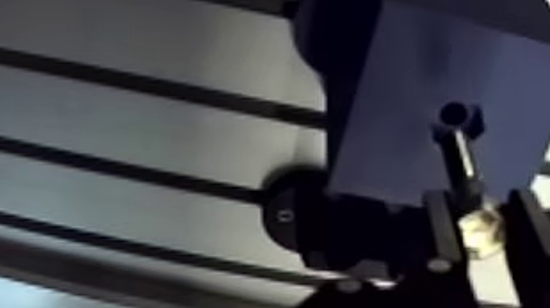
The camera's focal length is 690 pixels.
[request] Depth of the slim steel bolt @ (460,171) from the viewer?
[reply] around 18.4 cm
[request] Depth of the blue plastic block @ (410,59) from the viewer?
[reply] around 21.7 cm
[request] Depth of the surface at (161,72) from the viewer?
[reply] around 30.4 cm
